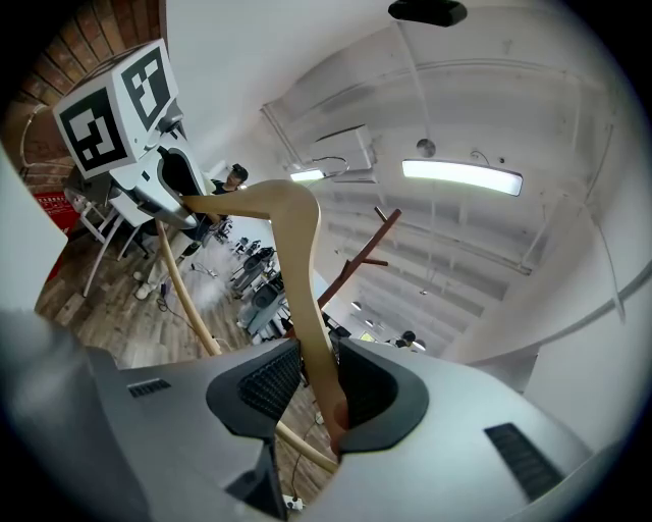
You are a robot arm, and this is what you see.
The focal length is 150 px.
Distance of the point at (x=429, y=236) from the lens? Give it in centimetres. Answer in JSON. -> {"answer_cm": 247.8}
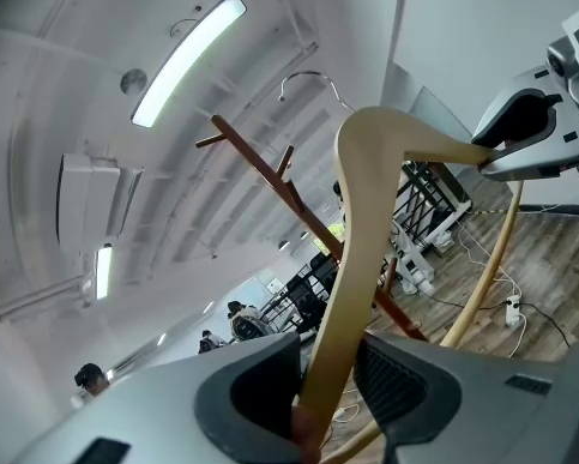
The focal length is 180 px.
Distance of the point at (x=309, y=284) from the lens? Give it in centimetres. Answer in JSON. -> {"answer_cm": 295.5}
